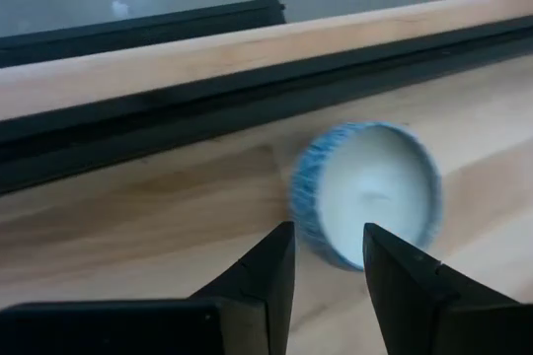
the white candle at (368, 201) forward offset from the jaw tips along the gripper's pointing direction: 20 mm
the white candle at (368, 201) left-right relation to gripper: right
